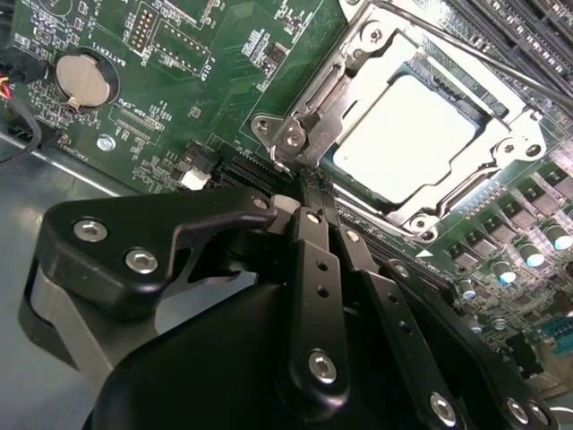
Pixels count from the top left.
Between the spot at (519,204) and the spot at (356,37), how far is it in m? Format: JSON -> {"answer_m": 0.102}
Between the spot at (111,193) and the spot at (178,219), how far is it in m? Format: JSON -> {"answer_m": 0.093}
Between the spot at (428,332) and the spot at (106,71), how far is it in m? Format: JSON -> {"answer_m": 0.142}
